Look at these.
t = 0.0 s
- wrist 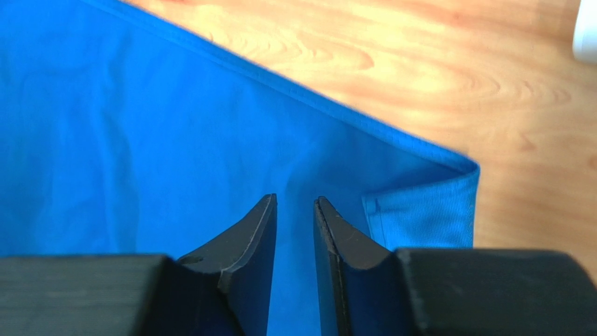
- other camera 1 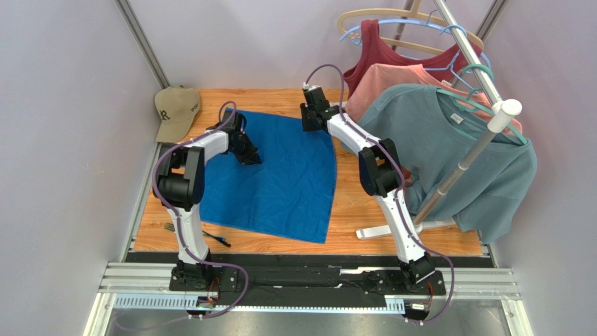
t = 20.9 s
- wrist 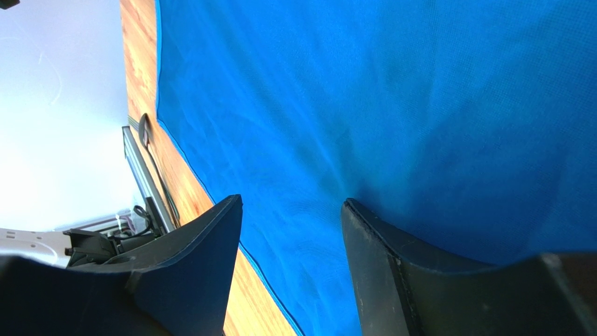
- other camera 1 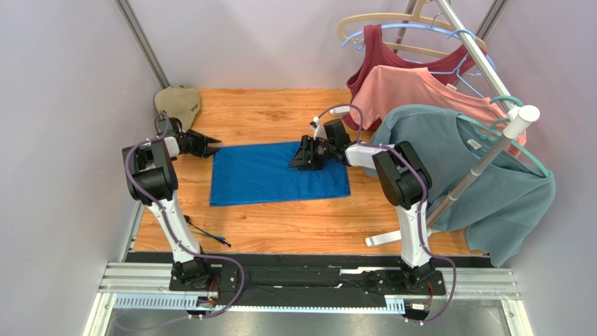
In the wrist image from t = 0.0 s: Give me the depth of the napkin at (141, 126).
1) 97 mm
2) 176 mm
2)
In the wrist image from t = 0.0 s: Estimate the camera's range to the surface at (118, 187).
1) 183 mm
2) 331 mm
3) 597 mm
1)
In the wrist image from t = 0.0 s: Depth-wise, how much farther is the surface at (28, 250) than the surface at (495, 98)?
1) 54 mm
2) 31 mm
1)
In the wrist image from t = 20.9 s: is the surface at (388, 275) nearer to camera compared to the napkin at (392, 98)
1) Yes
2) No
1)
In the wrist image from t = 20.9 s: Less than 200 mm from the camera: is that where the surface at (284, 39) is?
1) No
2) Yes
2)
